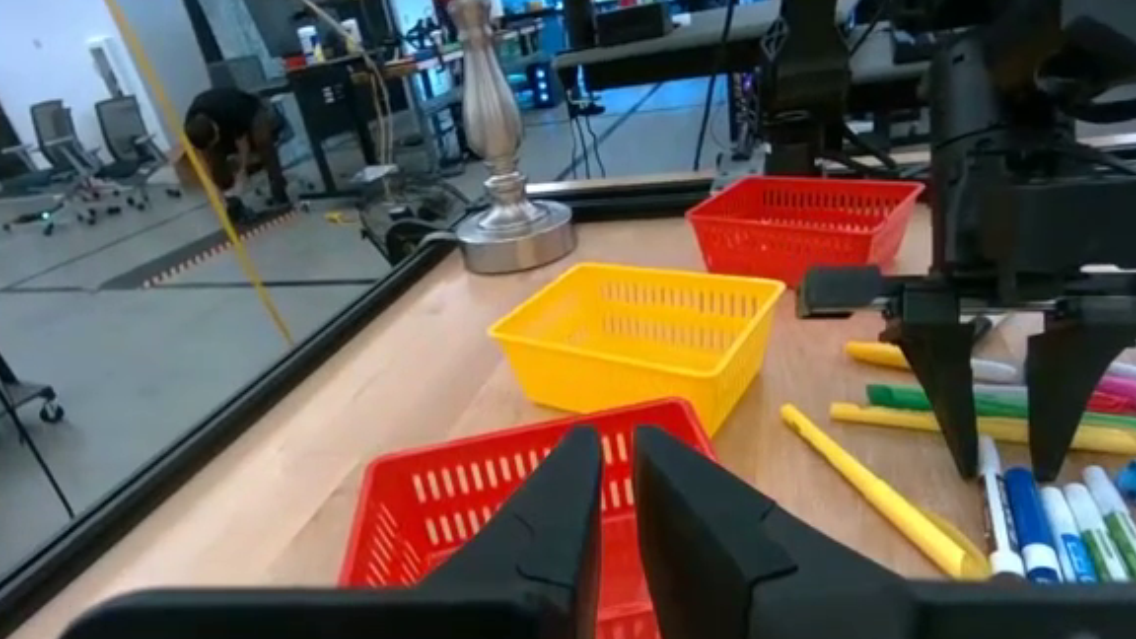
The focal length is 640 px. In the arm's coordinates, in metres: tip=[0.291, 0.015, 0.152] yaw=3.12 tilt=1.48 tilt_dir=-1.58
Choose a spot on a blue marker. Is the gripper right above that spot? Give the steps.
Blue marker: at (1036, 537)
Spot straight below the gripper: below the picture
Error right in the picture ≈ 0.171 m
Error up in the picture ≈ 0.108 m
Picture right, in the arm's axes = (cos(yaw), sin(yaw)) = (cos(3.12), sin(3.12)) = (-1.000, 0.022)
Picture up, in the arm's axes = (-sin(yaw), cos(yaw)) = (-0.022, -1.000)
Move = error right × picture right + error up × picture up = 0.171 × (-1.000, 0.022) + 0.108 × (-0.022, -1.000) = (-0.173, -0.104) m
Goal = tip + move = (0.291, 0.015) + (-0.173, -0.104) = (0.118, -0.089) m
Length of the move = √((-0.173)² + (-0.104)²) = 0.202 m
Lined up (within 0.02 m)? 0.202 ≥ 0.02, so no
